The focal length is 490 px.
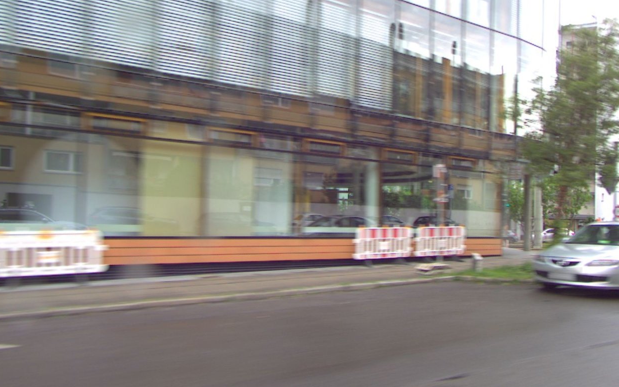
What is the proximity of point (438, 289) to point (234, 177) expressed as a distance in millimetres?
5396

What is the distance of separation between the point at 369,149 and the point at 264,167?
323 cm

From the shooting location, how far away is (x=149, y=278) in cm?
1061

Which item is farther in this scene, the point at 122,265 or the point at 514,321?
the point at 122,265

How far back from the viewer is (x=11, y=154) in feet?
49.4

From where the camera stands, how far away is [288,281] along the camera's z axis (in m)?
11.4

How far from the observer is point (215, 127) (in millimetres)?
11341

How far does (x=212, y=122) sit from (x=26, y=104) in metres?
3.77

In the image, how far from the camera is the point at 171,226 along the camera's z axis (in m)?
11.1

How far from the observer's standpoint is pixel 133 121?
1040cm

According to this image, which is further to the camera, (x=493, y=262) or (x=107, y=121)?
(x=493, y=262)

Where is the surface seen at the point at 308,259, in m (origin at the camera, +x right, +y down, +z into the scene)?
(-0.04, 1.66, 12.87)

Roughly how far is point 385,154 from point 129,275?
781 centimetres

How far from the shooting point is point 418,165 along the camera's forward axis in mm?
17695

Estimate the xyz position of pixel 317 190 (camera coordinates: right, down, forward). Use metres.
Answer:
(0.39, -0.15, 27.83)

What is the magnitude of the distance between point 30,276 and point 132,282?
203cm

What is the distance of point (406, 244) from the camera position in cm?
1461

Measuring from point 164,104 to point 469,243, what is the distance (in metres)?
10.7

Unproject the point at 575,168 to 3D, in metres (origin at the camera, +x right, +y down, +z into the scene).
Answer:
(6.21, -0.56, 11.98)

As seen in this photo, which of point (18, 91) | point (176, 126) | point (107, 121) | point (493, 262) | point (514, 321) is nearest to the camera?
point (514, 321)

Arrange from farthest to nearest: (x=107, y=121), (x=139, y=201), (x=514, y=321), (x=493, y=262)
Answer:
(x=493, y=262)
(x=139, y=201)
(x=107, y=121)
(x=514, y=321)

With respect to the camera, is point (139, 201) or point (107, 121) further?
point (139, 201)

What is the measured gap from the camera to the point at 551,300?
9.80 m
